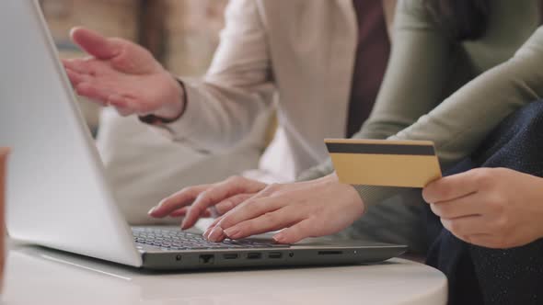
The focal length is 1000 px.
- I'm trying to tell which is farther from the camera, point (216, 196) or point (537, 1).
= point (537, 1)
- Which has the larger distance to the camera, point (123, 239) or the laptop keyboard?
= laptop keyboard
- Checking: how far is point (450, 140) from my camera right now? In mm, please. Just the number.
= 991
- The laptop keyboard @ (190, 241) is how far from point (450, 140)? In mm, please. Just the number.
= 284
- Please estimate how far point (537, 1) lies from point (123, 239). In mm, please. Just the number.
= 686
